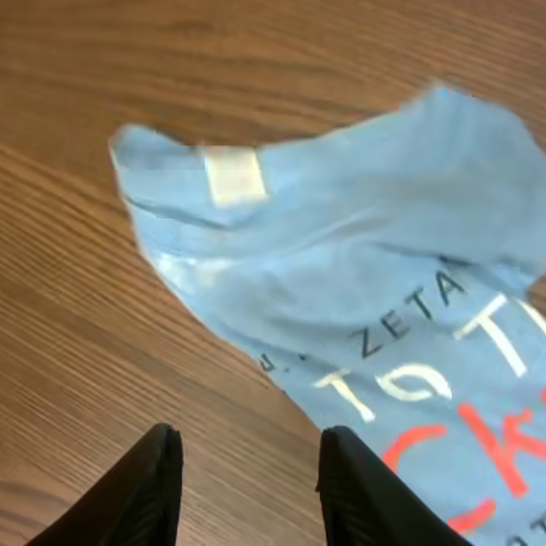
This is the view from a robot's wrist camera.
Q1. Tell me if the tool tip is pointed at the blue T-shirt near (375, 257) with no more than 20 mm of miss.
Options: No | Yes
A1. No

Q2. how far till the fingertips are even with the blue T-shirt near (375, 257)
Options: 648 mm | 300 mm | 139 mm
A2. 139 mm

